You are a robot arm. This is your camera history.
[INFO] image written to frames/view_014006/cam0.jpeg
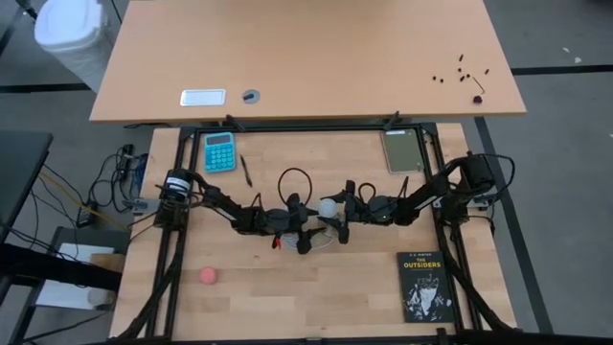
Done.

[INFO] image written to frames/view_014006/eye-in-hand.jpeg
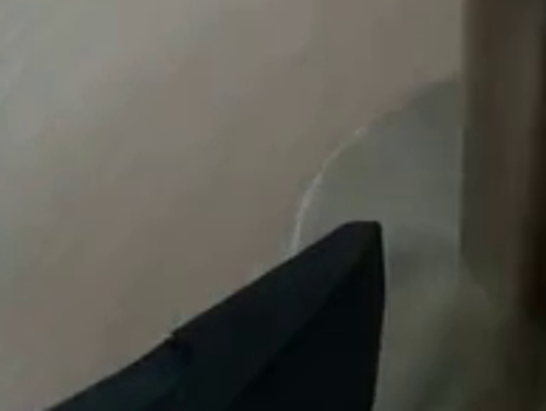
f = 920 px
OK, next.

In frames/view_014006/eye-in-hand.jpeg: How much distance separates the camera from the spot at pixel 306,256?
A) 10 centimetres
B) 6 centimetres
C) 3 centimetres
A)
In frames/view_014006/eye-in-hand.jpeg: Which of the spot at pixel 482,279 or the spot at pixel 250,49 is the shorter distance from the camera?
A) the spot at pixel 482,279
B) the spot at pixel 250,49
A)
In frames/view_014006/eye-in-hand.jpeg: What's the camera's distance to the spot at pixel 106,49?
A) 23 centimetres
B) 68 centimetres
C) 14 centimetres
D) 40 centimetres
A)
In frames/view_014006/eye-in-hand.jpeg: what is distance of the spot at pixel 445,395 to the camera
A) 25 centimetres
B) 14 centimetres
B)
